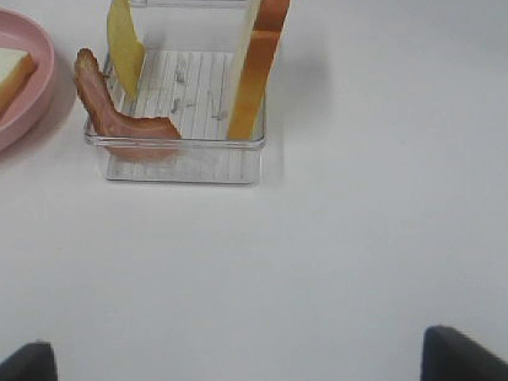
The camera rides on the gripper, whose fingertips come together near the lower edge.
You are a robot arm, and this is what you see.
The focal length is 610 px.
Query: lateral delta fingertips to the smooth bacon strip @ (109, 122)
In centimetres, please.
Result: Left 8.1 cm
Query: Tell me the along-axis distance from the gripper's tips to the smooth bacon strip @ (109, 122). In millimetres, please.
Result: About 345 mm
